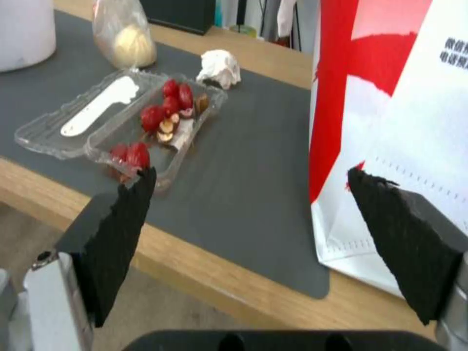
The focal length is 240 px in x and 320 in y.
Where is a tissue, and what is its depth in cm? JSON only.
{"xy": [220, 66], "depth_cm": 43.2}
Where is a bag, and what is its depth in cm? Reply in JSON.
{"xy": [121, 30], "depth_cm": 42.3}
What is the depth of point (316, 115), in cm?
24.1
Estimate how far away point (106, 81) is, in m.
0.40
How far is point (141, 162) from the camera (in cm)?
25.4
